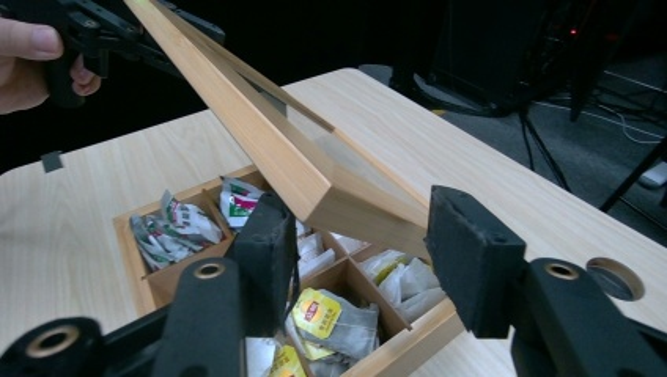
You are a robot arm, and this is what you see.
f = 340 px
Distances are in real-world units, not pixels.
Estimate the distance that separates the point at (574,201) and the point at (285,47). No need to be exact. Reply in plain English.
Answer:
120 cm
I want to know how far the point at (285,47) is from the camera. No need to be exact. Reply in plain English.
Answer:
It's about 135 cm away.
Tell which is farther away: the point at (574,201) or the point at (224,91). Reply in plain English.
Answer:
That would be the point at (574,201).
